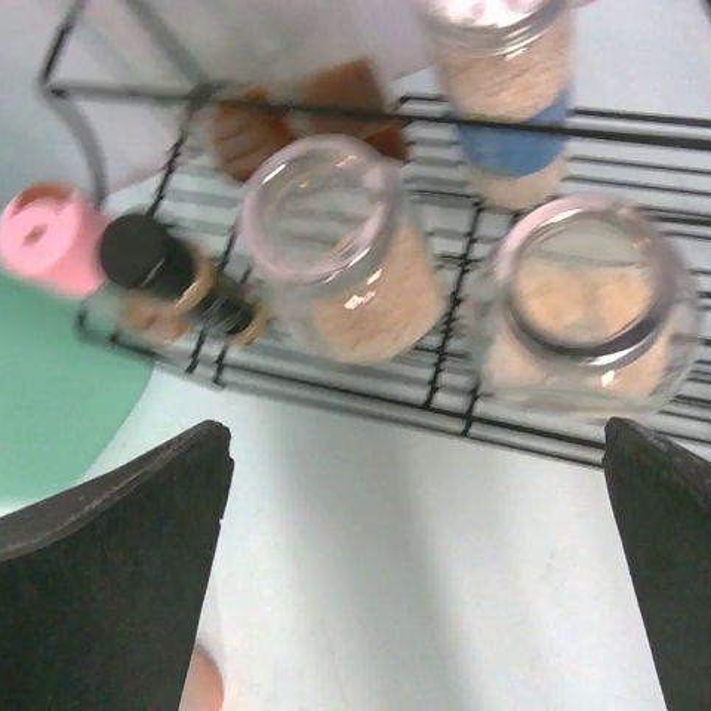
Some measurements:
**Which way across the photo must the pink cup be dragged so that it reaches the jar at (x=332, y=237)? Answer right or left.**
Right

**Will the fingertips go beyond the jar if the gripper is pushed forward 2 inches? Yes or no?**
No

